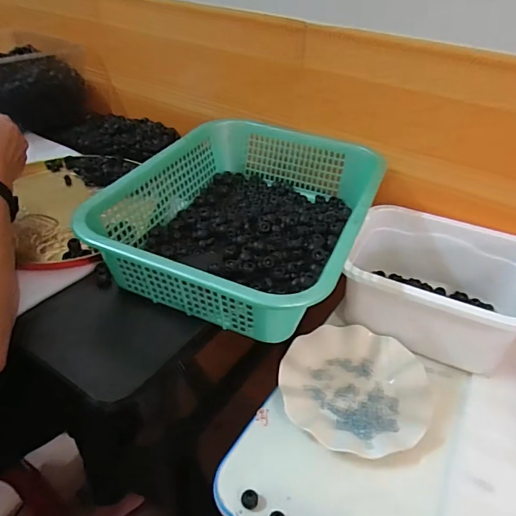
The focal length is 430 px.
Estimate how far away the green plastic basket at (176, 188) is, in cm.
58.8
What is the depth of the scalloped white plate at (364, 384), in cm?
54.2
